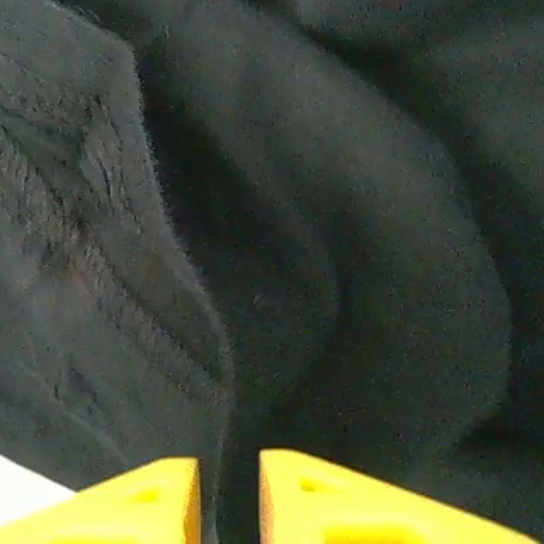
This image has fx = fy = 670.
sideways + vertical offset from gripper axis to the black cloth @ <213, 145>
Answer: Left 0.3 centimetres, then up 3.0 centimetres.
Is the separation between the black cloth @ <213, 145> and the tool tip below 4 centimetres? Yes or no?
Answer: No.
